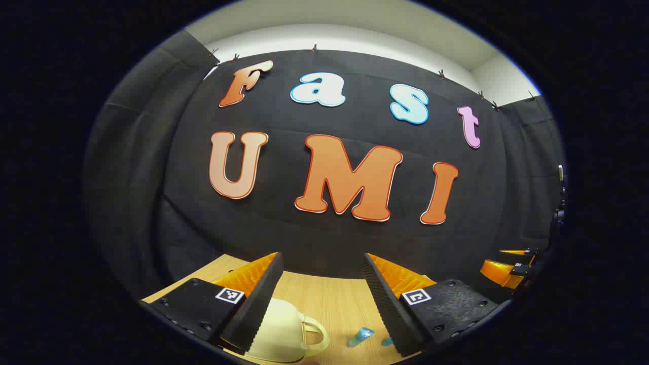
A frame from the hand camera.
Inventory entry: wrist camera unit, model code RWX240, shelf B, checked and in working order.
Find the depth of the counter at [329, 299]. Give it in inches. Roughly is fine.

22 inches.

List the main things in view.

Gripper fingers, mug, small blue object, table, black cloth, letters

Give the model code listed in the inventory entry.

RWX240

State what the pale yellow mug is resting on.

The mug is on the wooden table.

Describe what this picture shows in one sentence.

A fisheye view shows two black and orange gripper fingers over a wooden table with a pale yellow mug, in front of a black cloth with large colourful letters on it.

Depth of the spot at [386, 121] from the viewer, in inches? Roughly is fine.

24 inches.

